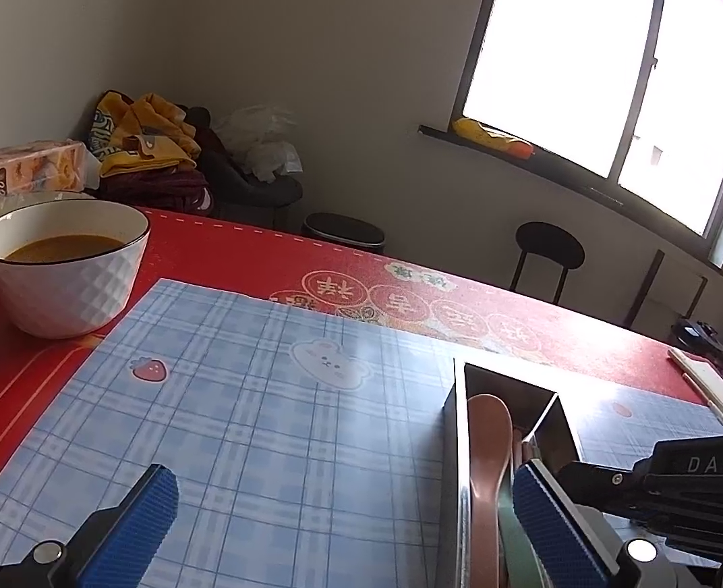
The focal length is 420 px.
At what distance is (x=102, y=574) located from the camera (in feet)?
0.181

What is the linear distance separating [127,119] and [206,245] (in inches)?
20.74

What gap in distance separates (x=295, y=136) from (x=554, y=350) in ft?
3.203

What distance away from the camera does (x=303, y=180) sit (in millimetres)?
1215

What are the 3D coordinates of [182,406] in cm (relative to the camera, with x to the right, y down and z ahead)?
(-11.2, 6.8, 23.6)

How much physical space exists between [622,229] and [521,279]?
465 millimetres

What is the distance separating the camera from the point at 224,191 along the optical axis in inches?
35.30

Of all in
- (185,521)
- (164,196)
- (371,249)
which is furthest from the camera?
(371,249)

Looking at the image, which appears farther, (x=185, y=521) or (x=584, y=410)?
(x=584, y=410)

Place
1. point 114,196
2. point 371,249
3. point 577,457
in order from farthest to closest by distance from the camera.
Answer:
point 371,249
point 114,196
point 577,457

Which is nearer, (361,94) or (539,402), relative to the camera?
(539,402)

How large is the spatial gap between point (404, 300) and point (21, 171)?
1.779 feet

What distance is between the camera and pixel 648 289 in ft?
4.526

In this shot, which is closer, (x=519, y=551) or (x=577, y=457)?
(x=519, y=551)

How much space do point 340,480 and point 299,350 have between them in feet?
0.423

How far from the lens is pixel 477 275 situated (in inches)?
53.18

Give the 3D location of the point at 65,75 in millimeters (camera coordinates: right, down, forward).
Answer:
(-554, -446, 568)

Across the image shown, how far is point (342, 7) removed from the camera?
3.319 ft

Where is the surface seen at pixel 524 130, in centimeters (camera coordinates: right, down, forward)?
(57.0, -58.5, 130.6)

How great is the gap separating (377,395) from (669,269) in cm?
164.0

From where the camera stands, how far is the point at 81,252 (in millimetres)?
301

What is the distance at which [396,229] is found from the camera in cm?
128.5

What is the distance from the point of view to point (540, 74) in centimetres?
121.8
